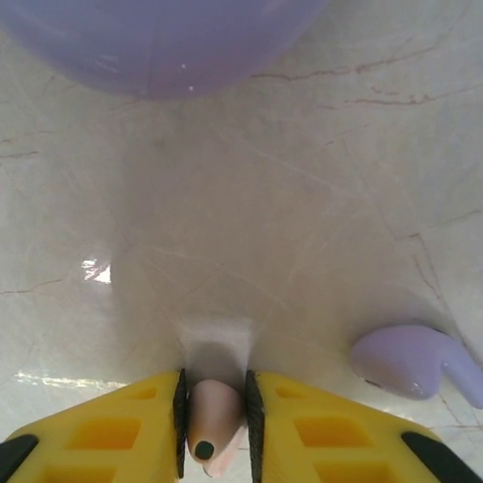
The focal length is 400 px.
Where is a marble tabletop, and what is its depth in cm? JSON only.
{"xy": [44, 231], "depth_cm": 7.7}
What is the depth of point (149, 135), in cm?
6.6
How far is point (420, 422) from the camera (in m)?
0.09
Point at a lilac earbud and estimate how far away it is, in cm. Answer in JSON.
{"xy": [418, 362], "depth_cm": 7.3}
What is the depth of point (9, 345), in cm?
9.1
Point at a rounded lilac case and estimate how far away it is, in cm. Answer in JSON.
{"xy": [156, 40], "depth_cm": 6.0}
